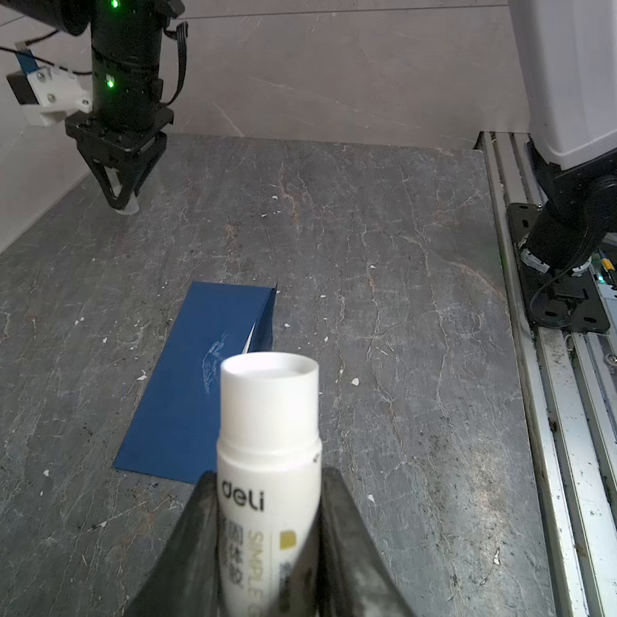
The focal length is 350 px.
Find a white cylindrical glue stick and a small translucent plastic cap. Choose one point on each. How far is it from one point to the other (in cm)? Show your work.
White cylindrical glue stick: pixel (269, 445), depth ≈ 7.2 cm
Small translucent plastic cap: pixel (269, 384), depth ≈ 7.2 cm
Gap in the image plane ≈ 1.2 cm
Depth gap = 7.2 - 7.2 = 0.0 cm
Straight-line distance = sqrt(gap in the image plane^2 + depth gap^2) = sqrt(1.2^2 + 0.0^2) = 1.2 cm
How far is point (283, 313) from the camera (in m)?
0.415
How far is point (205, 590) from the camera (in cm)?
7.3
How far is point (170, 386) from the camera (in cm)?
36.4
